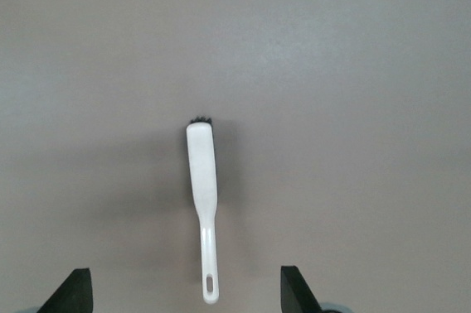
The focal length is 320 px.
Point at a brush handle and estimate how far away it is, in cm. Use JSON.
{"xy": [208, 245], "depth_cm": 50.7}
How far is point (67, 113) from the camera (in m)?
0.539
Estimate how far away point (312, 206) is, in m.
0.541
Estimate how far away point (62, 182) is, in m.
0.568
